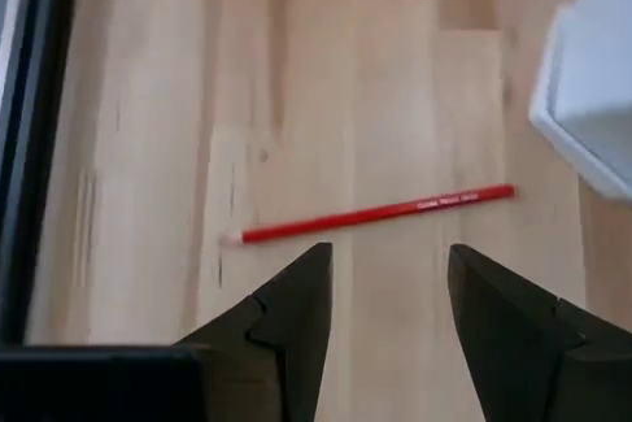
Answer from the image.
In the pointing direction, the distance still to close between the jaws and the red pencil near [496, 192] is 5 inches.
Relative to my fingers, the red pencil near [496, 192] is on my right.
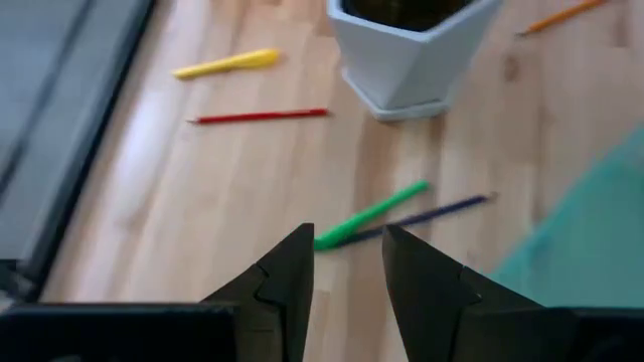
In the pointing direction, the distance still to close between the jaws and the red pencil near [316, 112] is 11 inches.
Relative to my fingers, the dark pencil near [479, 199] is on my right.
